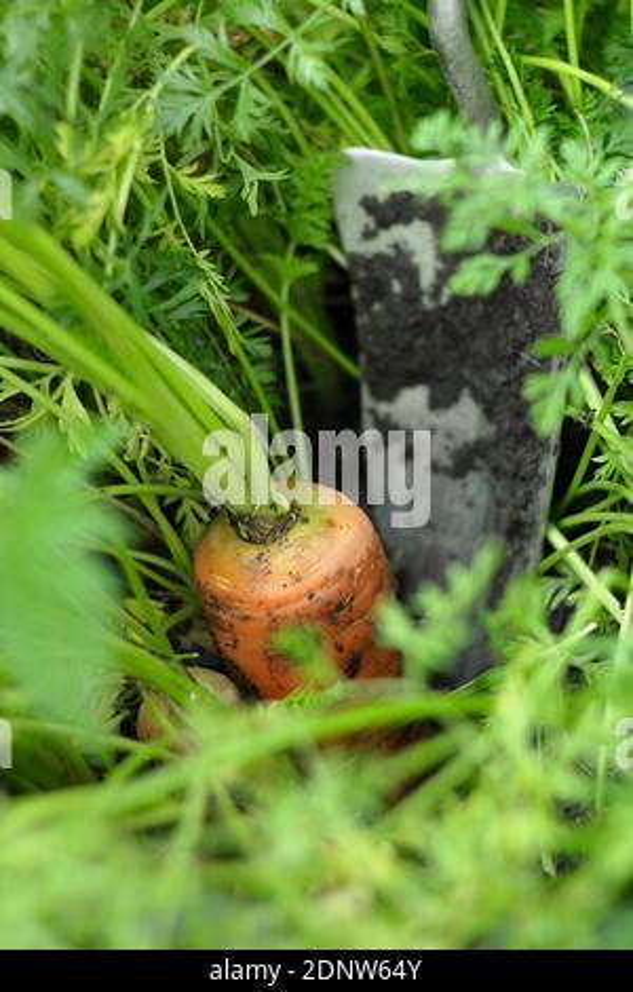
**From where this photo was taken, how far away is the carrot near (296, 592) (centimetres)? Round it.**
48

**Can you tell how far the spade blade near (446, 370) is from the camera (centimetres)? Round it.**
51

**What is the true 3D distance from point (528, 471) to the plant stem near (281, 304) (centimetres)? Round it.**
8

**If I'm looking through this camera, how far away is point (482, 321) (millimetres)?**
497

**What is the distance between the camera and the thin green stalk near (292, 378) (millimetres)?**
526

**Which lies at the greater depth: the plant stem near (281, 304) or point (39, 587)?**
plant stem near (281, 304)

